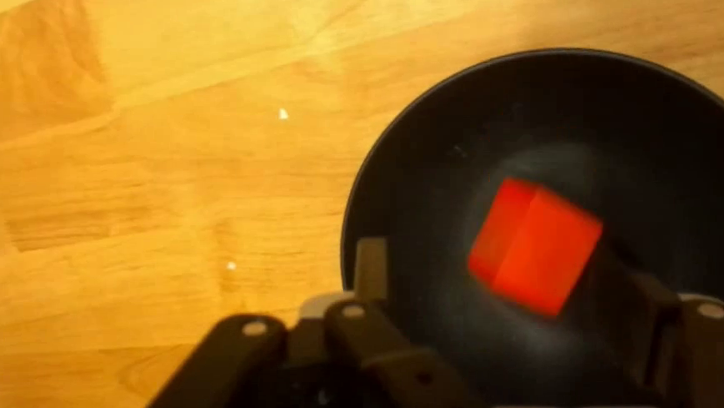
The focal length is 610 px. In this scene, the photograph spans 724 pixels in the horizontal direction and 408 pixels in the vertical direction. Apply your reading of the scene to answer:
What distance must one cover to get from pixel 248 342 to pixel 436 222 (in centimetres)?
18.6

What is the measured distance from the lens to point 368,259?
14.7 centimetres

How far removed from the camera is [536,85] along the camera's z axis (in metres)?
0.24

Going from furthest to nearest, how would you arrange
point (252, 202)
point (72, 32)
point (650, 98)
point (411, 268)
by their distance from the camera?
point (72, 32) → point (252, 202) → point (411, 268) → point (650, 98)

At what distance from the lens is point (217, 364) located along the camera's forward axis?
0.10 meters

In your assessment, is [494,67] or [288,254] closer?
[494,67]

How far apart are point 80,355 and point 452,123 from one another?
1.125ft

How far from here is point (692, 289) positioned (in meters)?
0.25

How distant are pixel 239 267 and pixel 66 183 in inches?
5.68

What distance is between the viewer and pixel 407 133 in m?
0.24

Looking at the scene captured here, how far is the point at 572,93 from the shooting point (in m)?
0.24

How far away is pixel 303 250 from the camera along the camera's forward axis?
348 mm

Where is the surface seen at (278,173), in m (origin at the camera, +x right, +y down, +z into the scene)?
(-0.046, -0.017, 0.346)

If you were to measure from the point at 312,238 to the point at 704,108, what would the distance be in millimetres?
208

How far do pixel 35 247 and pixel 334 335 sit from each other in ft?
1.32

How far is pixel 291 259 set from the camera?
1.158ft

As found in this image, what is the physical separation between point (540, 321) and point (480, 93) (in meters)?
0.12

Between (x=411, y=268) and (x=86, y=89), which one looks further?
(x=86, y=89)

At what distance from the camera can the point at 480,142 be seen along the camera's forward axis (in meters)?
0.27

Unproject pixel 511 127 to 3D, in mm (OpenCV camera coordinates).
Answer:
(65, -33, 266)

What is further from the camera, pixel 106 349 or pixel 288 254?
pixel 106 349

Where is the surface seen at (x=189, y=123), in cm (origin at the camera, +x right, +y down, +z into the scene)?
(-10.1, -4.7, 36.6)

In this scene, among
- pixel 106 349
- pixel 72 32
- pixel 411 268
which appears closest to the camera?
pixel 411 268
